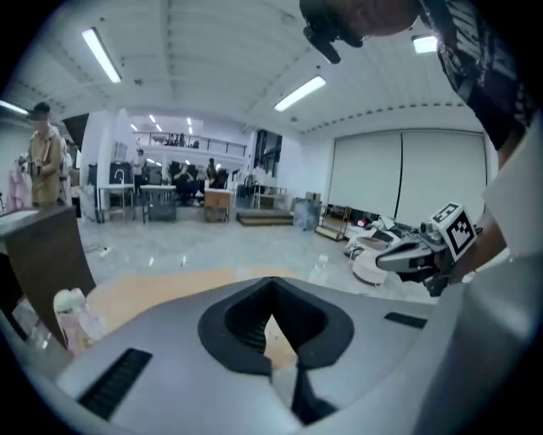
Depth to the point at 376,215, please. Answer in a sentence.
The range from the camera to the point at 376,215 is 248 centimeters.
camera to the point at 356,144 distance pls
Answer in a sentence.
The depth at the point at 356,144 is 263 centimeters.
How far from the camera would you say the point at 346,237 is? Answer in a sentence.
The point at 346,237 sits 284 centimeters from the camera.
